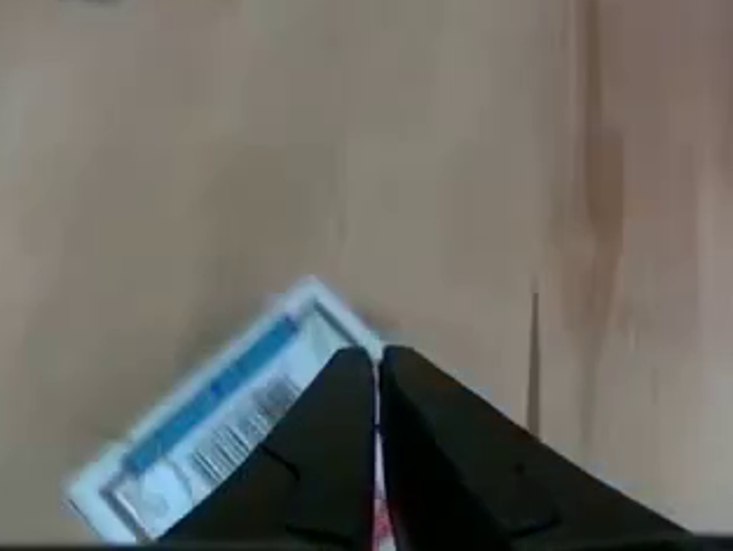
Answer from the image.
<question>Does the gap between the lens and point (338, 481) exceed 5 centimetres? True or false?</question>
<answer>True.</answer>
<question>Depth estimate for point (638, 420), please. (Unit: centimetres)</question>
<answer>~18.5 centimetres.</answer>
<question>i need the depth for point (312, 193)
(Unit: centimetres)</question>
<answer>~18.9 centimetres.</answer>
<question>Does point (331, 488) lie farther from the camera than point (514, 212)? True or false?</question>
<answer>False.</answer>
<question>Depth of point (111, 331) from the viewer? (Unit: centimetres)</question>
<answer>~16.9 centimetres.</answer>
